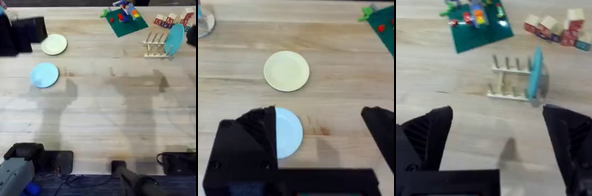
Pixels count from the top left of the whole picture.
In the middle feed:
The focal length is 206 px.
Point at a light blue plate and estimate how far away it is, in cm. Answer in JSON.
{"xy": [290, 132], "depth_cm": 46.8}
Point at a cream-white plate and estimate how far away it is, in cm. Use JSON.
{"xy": [286, 71], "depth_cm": 52.3}
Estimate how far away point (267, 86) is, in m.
0.513
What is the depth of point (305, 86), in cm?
51.3
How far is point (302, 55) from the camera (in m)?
0.546
